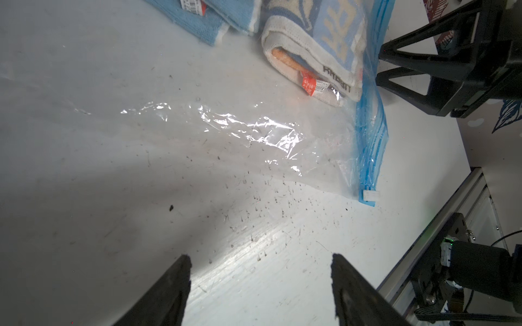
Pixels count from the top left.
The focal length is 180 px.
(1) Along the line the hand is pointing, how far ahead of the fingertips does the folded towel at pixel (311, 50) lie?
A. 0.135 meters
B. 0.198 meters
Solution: A. 0.135 meters
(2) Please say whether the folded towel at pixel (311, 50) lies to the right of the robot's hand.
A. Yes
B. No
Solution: A. Yes
